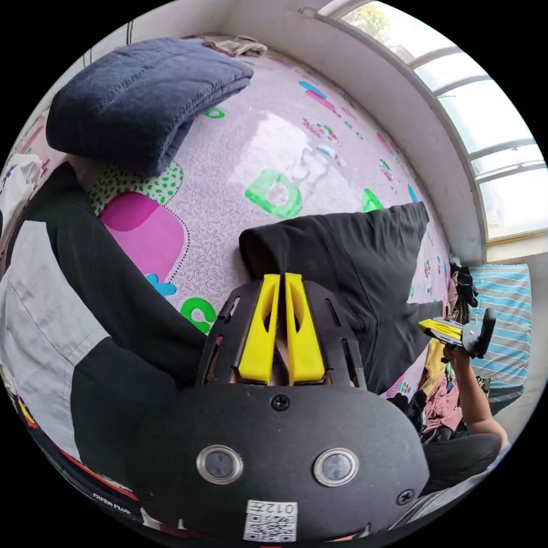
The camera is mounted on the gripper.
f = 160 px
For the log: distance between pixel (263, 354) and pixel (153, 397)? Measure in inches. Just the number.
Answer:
5.1
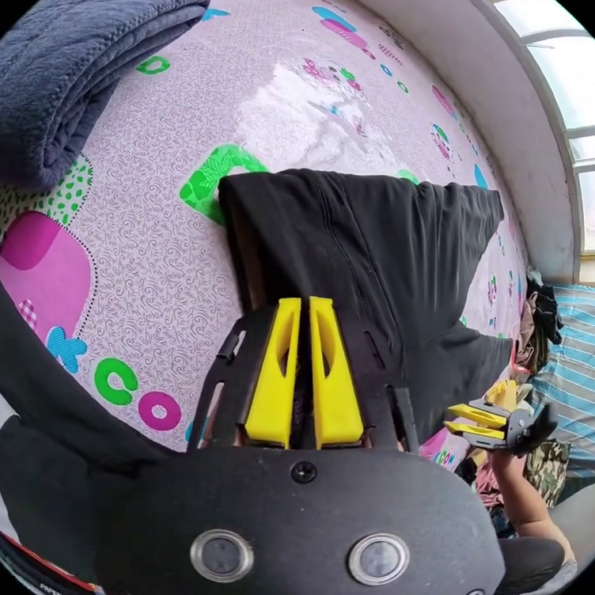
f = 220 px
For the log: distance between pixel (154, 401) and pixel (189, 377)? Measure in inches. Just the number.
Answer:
1.7
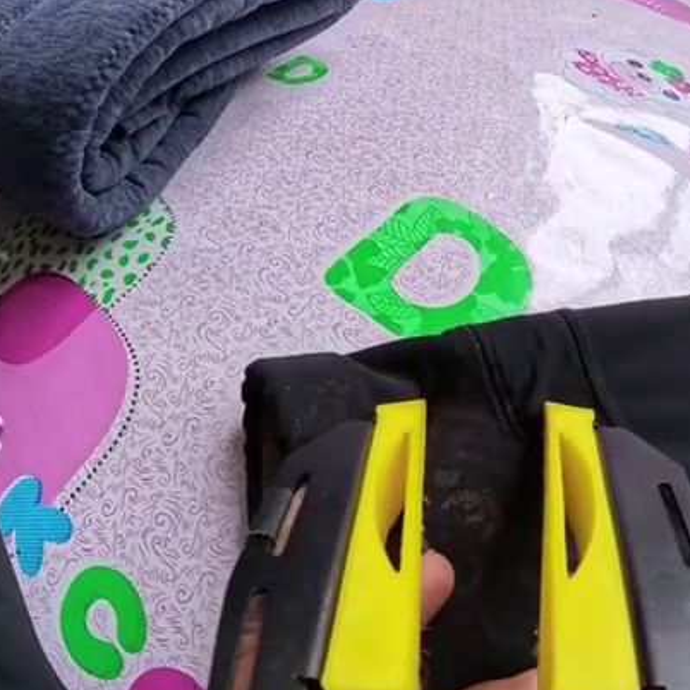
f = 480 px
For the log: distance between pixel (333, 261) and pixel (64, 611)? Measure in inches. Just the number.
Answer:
8.2
